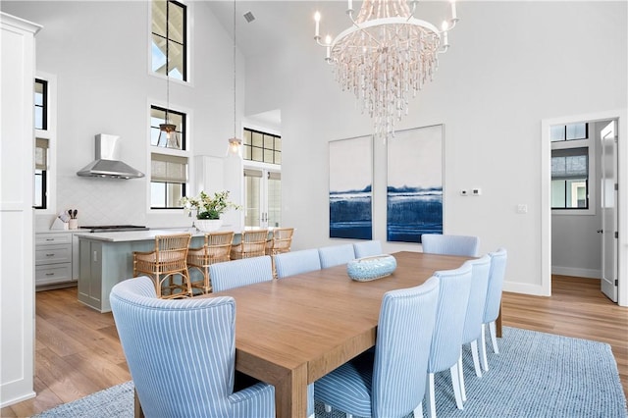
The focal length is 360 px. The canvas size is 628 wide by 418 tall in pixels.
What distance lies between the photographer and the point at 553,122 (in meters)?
4.48

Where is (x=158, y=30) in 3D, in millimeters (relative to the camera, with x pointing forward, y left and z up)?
(6992, 3036, 3477)

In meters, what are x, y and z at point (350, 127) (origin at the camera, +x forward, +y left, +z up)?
(6.31, -0.65, 1.44)

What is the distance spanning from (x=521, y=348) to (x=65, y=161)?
6.45 m

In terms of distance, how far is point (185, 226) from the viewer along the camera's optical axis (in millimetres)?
7137

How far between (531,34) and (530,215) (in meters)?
2.34

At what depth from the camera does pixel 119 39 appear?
6.28m

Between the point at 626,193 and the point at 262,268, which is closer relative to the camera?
the point at 262,268

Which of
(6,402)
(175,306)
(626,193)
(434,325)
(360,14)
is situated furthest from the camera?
(626,193)

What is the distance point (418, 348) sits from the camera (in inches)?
54.9

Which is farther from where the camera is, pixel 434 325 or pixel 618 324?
pixel 618 324

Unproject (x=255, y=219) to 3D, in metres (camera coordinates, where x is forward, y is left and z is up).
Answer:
(8.52, 1.39, -0.24)

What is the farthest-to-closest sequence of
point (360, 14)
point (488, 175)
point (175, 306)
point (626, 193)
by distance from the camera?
point (488, 175)
point (626, 193)
point (360, 14)
point (175, 306)

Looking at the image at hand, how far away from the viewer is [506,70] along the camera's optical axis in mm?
4801

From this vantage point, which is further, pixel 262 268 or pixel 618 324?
pixel 618 324

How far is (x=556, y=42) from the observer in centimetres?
447

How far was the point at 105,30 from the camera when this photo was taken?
6.12m

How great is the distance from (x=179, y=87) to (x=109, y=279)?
4481mm

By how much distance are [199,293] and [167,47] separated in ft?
16.8

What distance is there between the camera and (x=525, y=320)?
3.63 metres

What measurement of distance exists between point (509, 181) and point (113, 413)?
192 inches

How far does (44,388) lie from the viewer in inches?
90.0

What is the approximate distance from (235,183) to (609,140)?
624 cm
